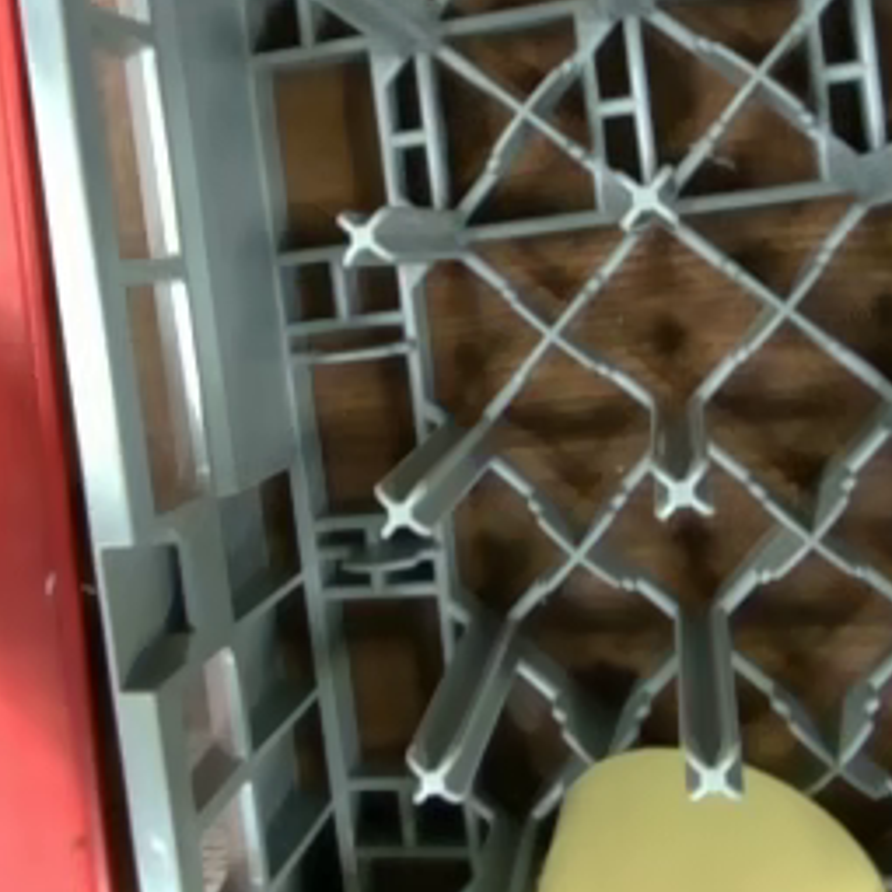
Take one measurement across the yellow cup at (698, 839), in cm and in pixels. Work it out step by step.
Physical size ≈ 6.5 cm
Endpoints: (550, 839), (855, 839)
Apparent size = 855 − 550 = 305 px
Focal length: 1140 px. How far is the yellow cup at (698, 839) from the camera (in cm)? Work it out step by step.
Distance = focal length × physical size ÷ apparent size = 1140 × 6.5 ÷ 305 = 24.3 cm
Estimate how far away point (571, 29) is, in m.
0.281
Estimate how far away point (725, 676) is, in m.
0.241
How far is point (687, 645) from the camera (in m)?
0.264
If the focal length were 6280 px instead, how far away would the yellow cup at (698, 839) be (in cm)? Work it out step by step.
Distance = focal length × physical size ÷ apparent size = 6280 × 6.5 ÷ 305 = 133.8 cm
